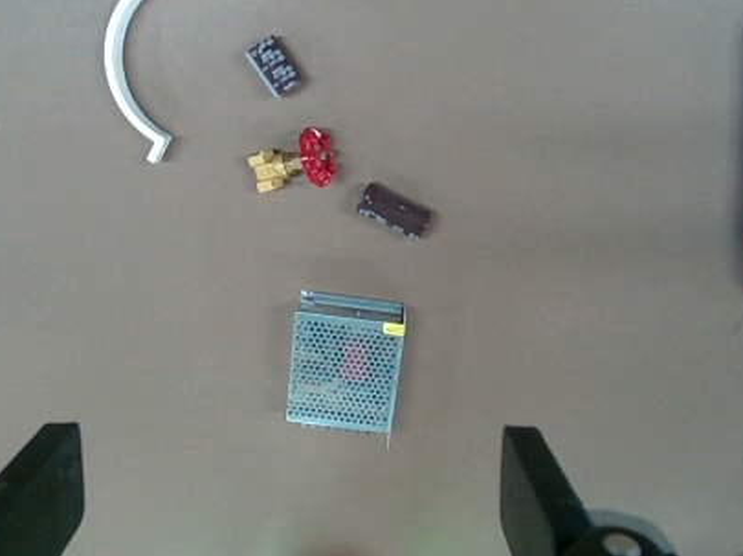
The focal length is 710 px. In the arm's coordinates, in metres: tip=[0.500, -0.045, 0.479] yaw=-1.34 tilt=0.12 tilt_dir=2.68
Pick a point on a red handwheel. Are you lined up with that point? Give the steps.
Red handwheel: at (316, 151)
Where the gripper would land: (364, 170)
Error right in the image ≈ -0.039 m
Error up in the image ≈ 0.022 m
Image right, in the arm's axes = (cos(yaw), sin(yaw)) = (cos(-1.34), sin(-1.34)) = (0.229, -0.973)
Image up, in the arm's axes = (-sin(yaw), cos(yaw)) = (0.973, 0.229)
Move = error right × image right + error up × image up = -0.039 × (0.229, -0.973) + 0.022 × (0.973, 0.229) = (0.012, 0.043) m
Goal = tip + move = (0.500, -0.045) + (0.012, 0.043) = (0.512, -0.002) m
Length of the move = √(0.012² + 0.043²) = 0.045 m
Lined up (within 0.02 m)? 0.045 ≥ 0.02, so no
